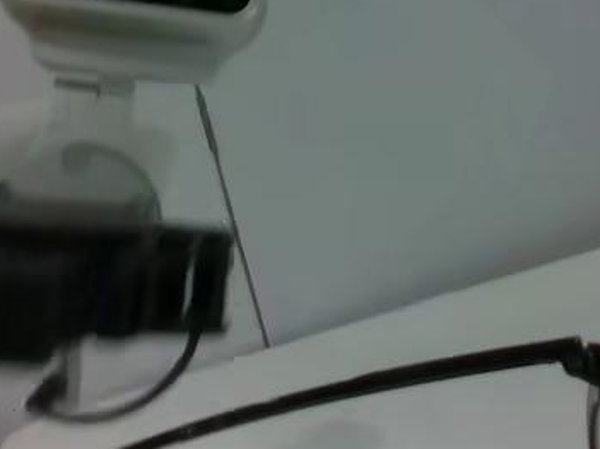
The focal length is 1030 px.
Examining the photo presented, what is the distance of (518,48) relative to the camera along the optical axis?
788 mm

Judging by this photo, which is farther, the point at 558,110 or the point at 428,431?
the point at 558,110

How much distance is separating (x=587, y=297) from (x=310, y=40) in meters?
0.281

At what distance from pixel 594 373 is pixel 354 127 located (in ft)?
0.836

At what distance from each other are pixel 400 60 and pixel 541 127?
5.20 inches

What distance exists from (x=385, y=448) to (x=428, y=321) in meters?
0.179

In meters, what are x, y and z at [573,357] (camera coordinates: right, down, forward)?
(0.176, 0.086, 0.665)

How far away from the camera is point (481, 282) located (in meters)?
0.843

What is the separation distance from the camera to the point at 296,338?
819 millimetres

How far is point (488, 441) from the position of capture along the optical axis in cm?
61.2

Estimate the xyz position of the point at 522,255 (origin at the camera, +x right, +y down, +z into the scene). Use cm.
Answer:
(18.3, 2.5, 84.4)

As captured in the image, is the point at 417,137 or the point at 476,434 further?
the point at 417,137

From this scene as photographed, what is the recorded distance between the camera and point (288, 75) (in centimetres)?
75.5

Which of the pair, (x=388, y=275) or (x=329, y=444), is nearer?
(x=329, y=444)

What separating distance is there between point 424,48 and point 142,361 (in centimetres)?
31.9

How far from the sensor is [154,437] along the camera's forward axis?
715 millimetres

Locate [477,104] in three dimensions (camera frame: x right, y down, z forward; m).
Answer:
(0.138, -0.093, 0.795)

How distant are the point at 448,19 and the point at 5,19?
31.6cm

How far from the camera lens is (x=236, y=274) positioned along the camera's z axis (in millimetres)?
790

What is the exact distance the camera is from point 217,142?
75.9 cm

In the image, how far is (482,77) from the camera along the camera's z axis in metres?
0.789
